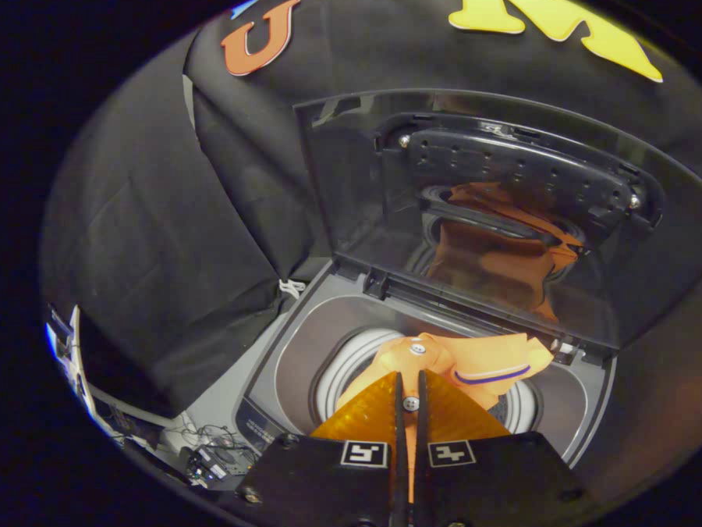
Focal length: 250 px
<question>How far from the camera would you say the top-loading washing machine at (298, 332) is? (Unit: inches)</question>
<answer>about 10.8 inches</answer>
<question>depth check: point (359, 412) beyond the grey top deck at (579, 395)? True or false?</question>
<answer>false</answer>
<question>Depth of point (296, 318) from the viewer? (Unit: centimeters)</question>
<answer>about 28.4 centimeters</answer>
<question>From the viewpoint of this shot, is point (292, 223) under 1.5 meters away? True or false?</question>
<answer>true</answer>
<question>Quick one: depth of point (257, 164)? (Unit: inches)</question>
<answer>about 28.8 inches</answer>
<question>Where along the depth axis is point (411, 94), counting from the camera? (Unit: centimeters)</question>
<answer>about 12.1 centimeters</answer>
